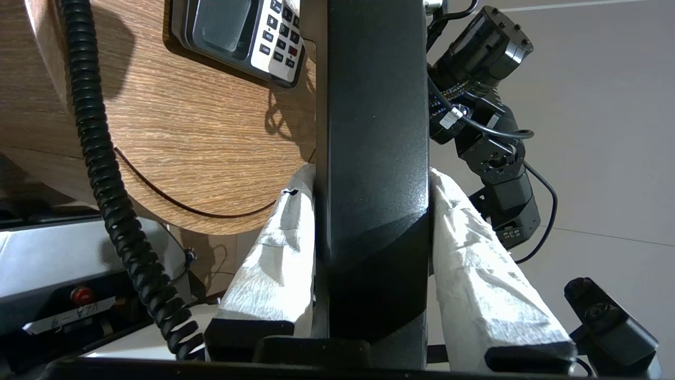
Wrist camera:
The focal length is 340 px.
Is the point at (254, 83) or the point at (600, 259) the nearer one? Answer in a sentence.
The closer one is the point at (254, 83).
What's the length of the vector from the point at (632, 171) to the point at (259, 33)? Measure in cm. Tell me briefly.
Close to 70.7 cm.
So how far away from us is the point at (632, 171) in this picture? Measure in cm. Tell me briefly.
63.8 cm.
